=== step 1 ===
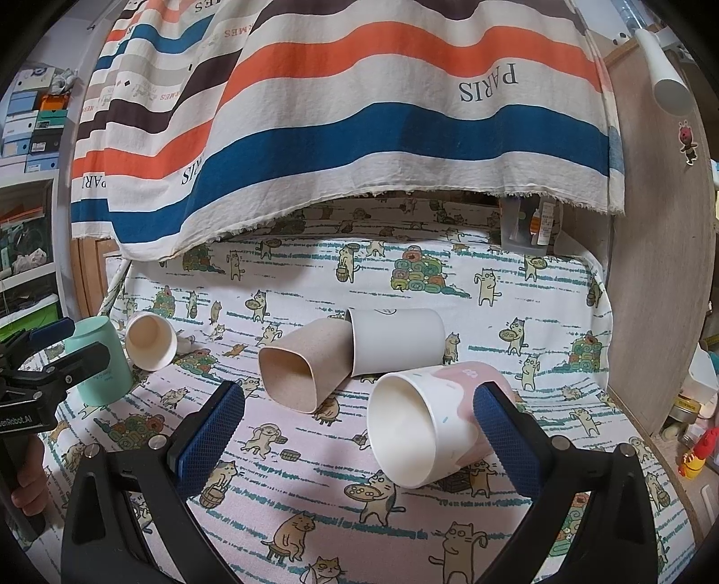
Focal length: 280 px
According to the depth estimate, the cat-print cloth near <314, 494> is 16.5 cm from the camera.
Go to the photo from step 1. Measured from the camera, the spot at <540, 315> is 33.3 cm away.
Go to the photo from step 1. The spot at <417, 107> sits 26.8 cm from the camera.
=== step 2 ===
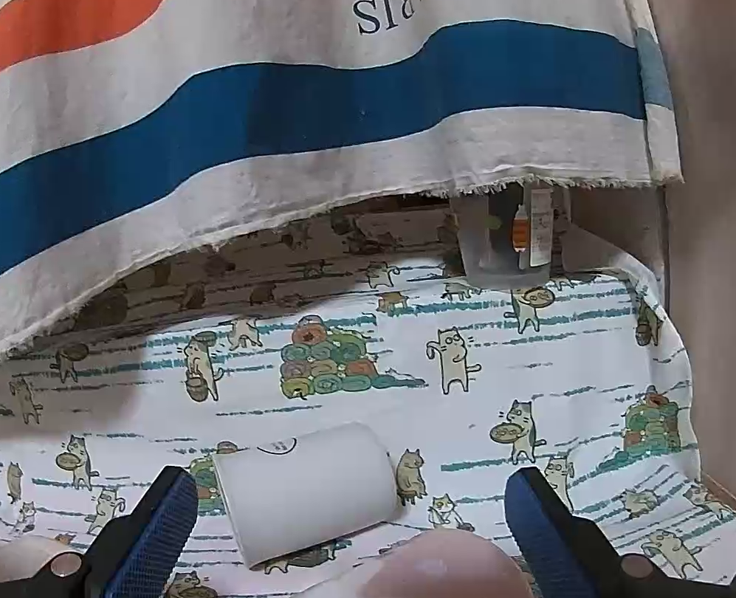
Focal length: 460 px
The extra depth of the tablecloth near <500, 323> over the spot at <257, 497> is 10.2 cm.
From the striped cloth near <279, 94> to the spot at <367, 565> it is 27.8 cm.
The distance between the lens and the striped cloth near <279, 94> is 27.9 cm.
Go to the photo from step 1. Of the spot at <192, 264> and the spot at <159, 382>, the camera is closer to the spot at <159, 382>.
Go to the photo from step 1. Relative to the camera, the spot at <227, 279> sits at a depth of 44.3 cm.
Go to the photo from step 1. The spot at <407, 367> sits 31.8 cm from the camera.
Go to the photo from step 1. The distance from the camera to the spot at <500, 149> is 28.5 cm.
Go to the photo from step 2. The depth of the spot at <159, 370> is 34.2 cm.
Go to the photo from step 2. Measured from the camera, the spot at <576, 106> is 27.3 cm away.
